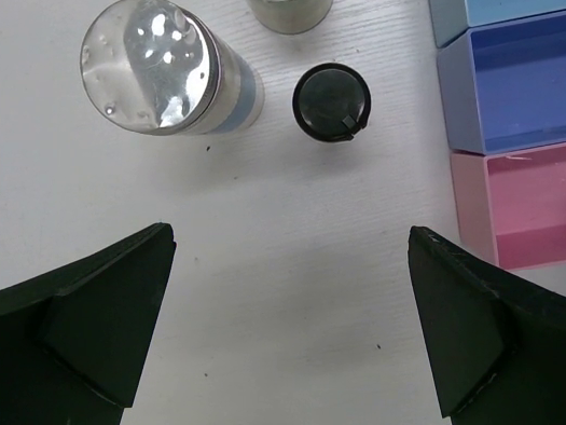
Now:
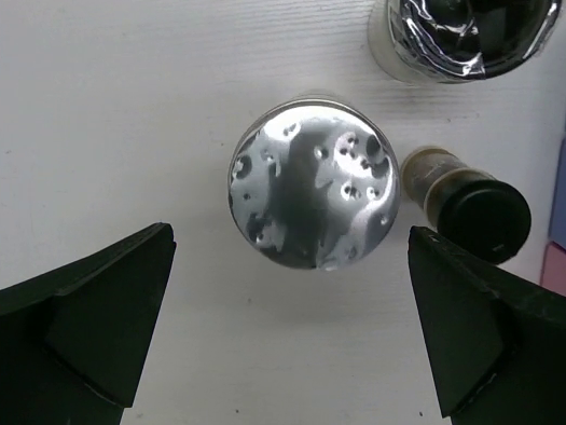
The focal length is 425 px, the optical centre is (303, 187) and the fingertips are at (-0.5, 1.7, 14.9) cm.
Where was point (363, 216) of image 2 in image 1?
[184, 73]
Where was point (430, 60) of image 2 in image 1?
out of view
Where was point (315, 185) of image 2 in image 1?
[145, 56]
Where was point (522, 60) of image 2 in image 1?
out of view
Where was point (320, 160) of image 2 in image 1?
[144, 36]
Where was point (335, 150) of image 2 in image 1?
[153, 27]
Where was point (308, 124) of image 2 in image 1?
[131, 11]
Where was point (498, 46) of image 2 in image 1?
out of view
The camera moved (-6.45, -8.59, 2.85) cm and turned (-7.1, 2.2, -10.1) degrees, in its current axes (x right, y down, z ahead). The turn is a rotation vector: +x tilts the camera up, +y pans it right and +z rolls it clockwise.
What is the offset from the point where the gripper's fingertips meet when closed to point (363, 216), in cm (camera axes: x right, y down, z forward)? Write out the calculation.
In image 1: (184, 73)
Lens distortion: small
Corrected for the turn = (184, 73) rotated by (7.1, -2.2, 10.1) degrees = (188, -9)
Disparity in y = -9 - 216 = -225 px
Pixels from centre = -9 - 187 = -196 px
Depth = (focal length * move down - pixels from centre * move ahead) / disparity = (425 * (-8.59) - (-196) * 2.85) / (-225) = (-3650.75 - (-558.6)) / (-225) = -3092.15 / (-225) = 13.7 cm
Right of the camera = (x - centre x) * depth / focal length = (363 - 303) * 13.7 / 425 = 1.9 cm
Down from the camera = (y - centre y) * depth / focal length = (216 - 187) * 13.7 / 425 = 0.9 cm
Offset = (right, down, depth) - fingertips = (1.9, 0.9, 13.7) - (-0.5, 1.7, 14.9) = (2.4, -0.8, -1.2) cm
Is that point where the fingertips would close? maybe
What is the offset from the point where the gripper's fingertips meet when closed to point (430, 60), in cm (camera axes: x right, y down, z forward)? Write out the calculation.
In image 1: out of view, so can't triangulate
Estimated depth ~ 16.6 cm
Right of the camera = (x - centre x) * depth / focal length = (430 - 303) * 16.6 / 425 = 5.0 cm
Down from the camera = (y - centre y) * depth / focal length = (60 - 187) * 16.6 / 425 = -5.0 cm
Offset = (right, down, depth) - fingertips = (5.0, -5.0, 16.6) - (-0.5, 1.7, 14.9) = (5.5, -6.7, 1.7) cm
Is that point where the fingertips would close? no
